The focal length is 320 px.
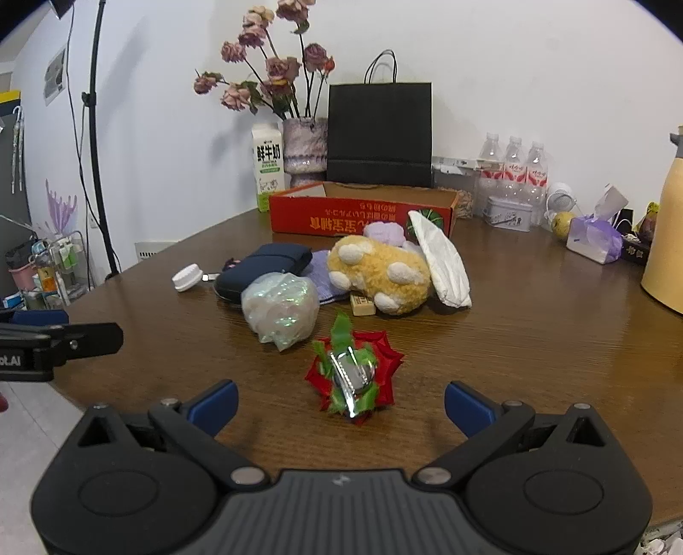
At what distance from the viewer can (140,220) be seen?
1139 millimetres

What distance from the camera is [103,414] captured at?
67mm

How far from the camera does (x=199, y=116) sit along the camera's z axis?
85.8cm

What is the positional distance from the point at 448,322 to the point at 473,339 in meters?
0.03

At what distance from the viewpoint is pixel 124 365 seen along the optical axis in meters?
0.24

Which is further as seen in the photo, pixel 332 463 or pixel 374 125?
pixel 374 125

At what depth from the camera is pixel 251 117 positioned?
0.82 meters

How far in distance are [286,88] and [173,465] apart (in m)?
0.76

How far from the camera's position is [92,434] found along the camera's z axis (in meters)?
0.06

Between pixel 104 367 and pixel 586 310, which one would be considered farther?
pixel 586 310

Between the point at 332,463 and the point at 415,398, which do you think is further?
the point at 415,398

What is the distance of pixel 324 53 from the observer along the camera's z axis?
53.2 cm

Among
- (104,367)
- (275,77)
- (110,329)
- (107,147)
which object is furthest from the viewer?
(107,147)

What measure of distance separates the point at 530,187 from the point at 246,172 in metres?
0.82

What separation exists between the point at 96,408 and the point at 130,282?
0.42 metres

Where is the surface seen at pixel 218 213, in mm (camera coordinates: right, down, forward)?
(-432, -329, 1012)

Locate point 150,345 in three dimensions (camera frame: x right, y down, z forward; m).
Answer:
(-0.184, 0.036, 0.264)

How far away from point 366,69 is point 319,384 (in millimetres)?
829

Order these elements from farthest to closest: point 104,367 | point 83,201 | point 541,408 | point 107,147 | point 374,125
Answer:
point 83,201 > point 107,147 > point 374,125 > point 104,367 > point 541,408

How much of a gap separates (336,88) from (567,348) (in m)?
0.72

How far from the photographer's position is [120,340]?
0.526 ft

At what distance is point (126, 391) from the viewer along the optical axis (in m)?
0.21

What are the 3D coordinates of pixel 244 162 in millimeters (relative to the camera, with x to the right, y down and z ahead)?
(-310, -463, 899)
